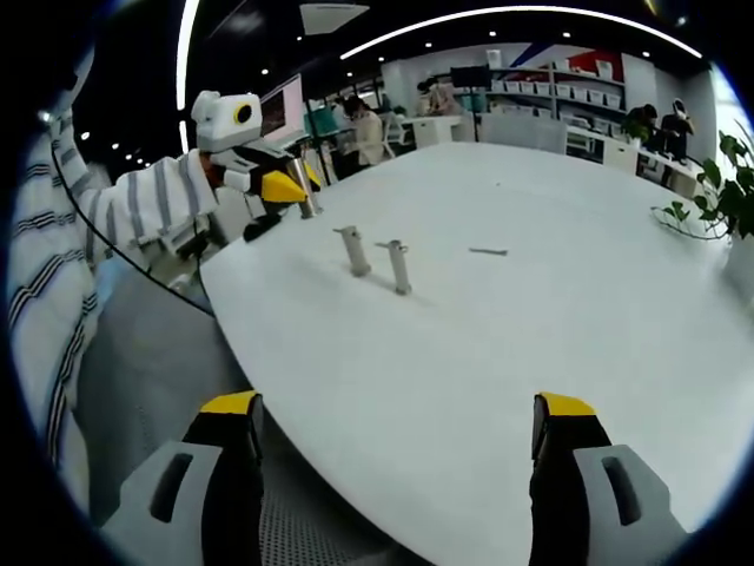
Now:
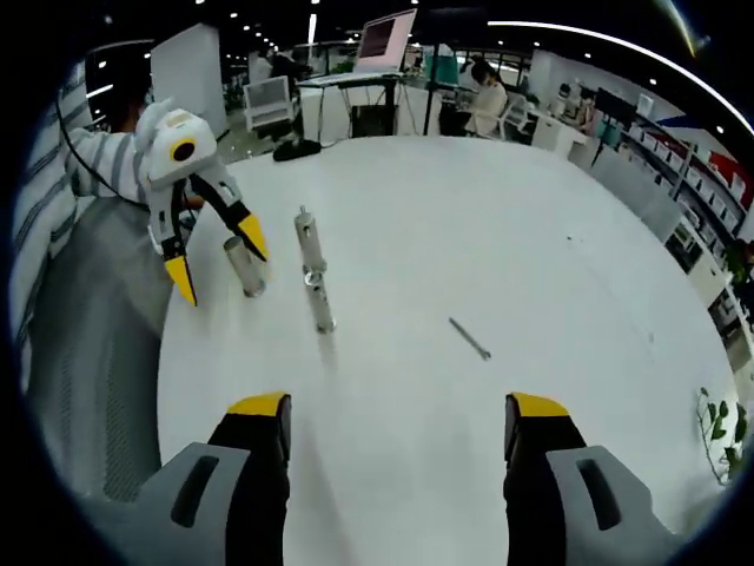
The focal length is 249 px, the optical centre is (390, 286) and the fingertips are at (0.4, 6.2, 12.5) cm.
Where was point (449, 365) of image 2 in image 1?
[493, 267]
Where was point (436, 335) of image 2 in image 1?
[471, 259]
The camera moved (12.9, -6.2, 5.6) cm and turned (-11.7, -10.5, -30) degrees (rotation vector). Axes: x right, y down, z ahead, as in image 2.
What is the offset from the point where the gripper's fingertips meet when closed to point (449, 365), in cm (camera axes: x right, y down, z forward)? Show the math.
Match in image 1: (493, 267)
Lens distortion: small
Corrected for the turn = (493, 267) rotated by (11.7, 10.5, 30) degrees = (560, 286)
Shift in x = 560 - 449 = 111 px
Pixels from centre = 560 - 390 = 170 px
Depth = (focal length * move right - pixels from centre * move ahead) / shift = (249 * 12.9 - 170 * 5.6) / 111 = (3212.1 - 952) / 111 = 2260.1 / 111 = 20.4 cm
Right of the camera ~ 5.0 cm
Down from the camera ~ 6.8 cm
Offset = (right, down, depth) - fingertips = (5.0, 6.8, 20.4) - (0.4, 6.2, 12.5) = (4.6, 0.6, 7.9) cm
Between the fingers? no
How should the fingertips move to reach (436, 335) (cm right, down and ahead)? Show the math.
Match in image 1: (471, 259)
Lens distortion: small
Corrected for the turn = (471, 259) rotated by (11.7, 10.5, 30) degrees = (543, 266)
Shift in x = 543 - 436 = 107 px
Pixels from centre = 543 - 390 = 153 px
Depth = (focal length * move right - pixels from centre * move ahead) / shift = (249 * 12.9 - 153 * 5.6) / 107 = (3212.1 - 856.8) / 107 = 2355.3 / 107 = 22.0 cm
Right of the camera = (x - centre x) * depth / focal length = (436 - 390) * 22.0 / 249 = 4.1 cm
Down from the camera = (y - centre y) * depth / focal length = (335 - 286) * 22.0 / 249 = 4.3 cm
Offset = (right, down, depth) - fingertips = (4.1, 4.3, 22.0) - (0.4, 6.2, 12.5) = (3.7, -1.9, 9.5) cm
Between the fingers? no
